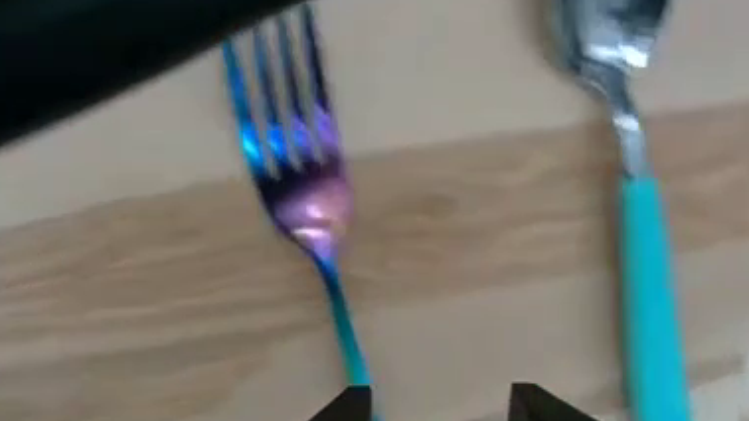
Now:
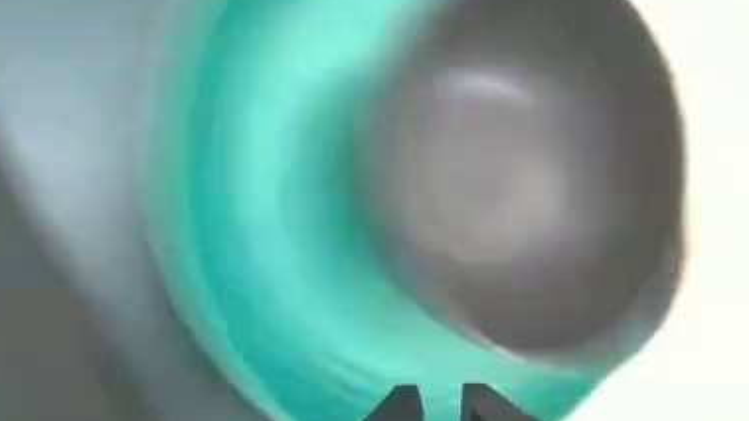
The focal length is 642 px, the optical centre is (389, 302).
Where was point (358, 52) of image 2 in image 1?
out of view
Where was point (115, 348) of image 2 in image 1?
out of view
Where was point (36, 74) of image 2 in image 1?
out of view
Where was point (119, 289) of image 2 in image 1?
out of view
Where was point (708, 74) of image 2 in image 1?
out of view
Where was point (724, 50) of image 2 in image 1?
out of view
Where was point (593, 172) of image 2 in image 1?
out of view
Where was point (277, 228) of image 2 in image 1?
out of view
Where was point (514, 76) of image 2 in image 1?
out of view
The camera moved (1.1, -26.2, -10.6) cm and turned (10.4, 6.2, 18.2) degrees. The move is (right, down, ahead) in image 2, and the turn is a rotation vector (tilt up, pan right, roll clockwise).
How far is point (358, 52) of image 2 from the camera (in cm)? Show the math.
In image 1: out of view, so can't triangulate
Depth ≈ 28.4 cm
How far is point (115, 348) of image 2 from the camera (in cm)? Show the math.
In image 1: out of view, so can't triangulate
Depth ≈ 24.8 cm
